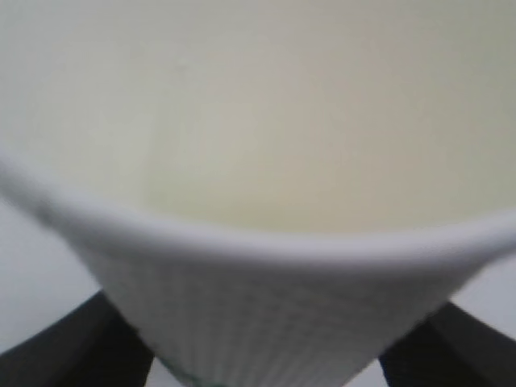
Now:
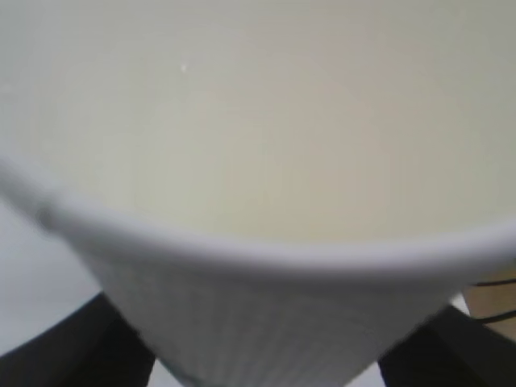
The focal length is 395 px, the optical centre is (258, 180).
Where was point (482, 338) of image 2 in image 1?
on the gripper
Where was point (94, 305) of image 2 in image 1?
on the gripper
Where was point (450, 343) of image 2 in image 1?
on the gripper
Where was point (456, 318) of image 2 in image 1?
on the gripper
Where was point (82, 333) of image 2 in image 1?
on the gripper
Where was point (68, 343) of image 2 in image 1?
on the gripper
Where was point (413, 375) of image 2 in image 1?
on the gripper
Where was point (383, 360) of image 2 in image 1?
on the gripper
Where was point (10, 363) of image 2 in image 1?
on the gripper
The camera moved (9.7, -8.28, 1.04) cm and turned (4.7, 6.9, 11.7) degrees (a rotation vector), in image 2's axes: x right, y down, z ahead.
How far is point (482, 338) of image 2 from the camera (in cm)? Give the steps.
Same point in image 1: it moves with the camera, so can't triangulate
Depth ≈ 7.5 cm
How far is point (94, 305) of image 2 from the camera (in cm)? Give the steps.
Same point in image 1: it moves with the camera, so can't triangulate
Depth ≈ 8.8 cm
